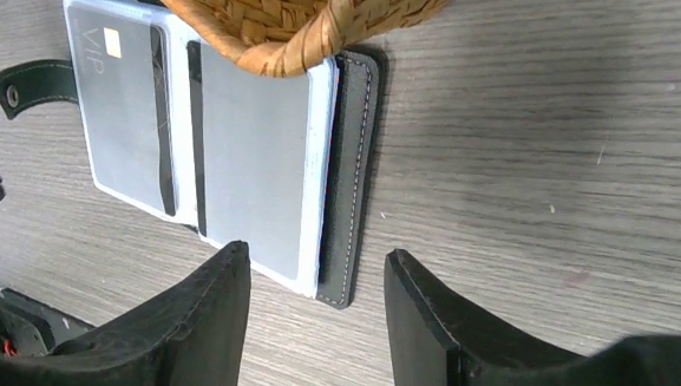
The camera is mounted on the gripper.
From the camera's point of view, which is nearer: the spot at (288,85) or the spot at (96,58)?
=> the spot at (288,85)
Say whether the spot at (552,265) is located less than 3.3 inches from the camera that shot this.
=> no
Hey, which is nearer the camera, the spot at (187,222) or the spot at (412,203)?
=> the spot at (412,203)
what is distance of the spot at (329,344) to the camera
[inches] Round it.
=> 9 inches
How far does the spot at (109,168) lie from the point of view of this shot (inches)? Round it.
=> 10 inches
Checking: how far is the spot at (187,222) from the spot at (109,168) (inches)? Round it.
=> 2 inches
